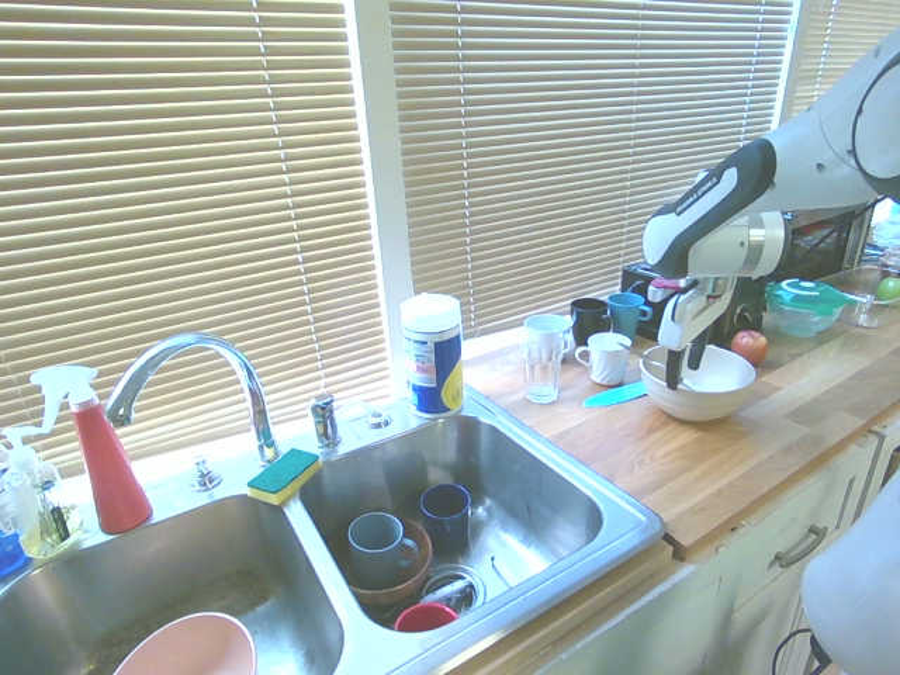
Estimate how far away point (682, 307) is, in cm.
79.3
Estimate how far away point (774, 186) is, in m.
0.527
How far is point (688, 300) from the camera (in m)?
0.807
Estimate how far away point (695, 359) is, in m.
0.946
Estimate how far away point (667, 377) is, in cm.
89.3
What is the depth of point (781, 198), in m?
0.533
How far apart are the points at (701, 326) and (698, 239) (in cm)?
26.3
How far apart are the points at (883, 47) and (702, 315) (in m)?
0.472
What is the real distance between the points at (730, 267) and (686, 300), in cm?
11.6
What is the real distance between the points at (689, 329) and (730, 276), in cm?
13.1
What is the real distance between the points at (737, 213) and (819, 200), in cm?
7.3
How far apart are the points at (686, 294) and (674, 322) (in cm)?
4.9
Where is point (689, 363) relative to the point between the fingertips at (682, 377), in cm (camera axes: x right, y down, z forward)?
2.3, -2.3, 2.5
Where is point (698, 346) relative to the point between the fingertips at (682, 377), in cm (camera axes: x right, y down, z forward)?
2.7, -5.3, 0.2
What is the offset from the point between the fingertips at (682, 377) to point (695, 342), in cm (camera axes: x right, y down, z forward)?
2.3, -6.0, 0.3
